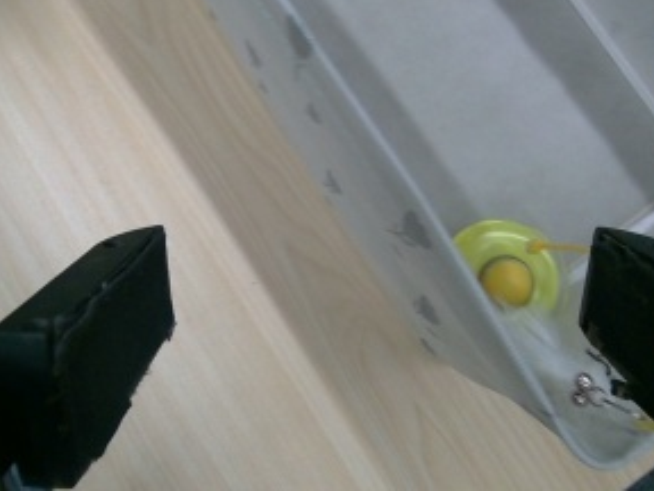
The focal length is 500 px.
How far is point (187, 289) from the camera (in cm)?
38.1
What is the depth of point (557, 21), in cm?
41.6
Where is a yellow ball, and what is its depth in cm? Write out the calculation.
Location: (505, 276)
Edges: (506, 258), (506, 305)
Span in the image = 305 − 258 = 47 px
Physical span ≈ 3.5 cm
Depth = focal length × physical span ÷ span in the image = 500 × 3.5 ÷ 47 = 37.2 cm
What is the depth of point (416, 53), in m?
0.407
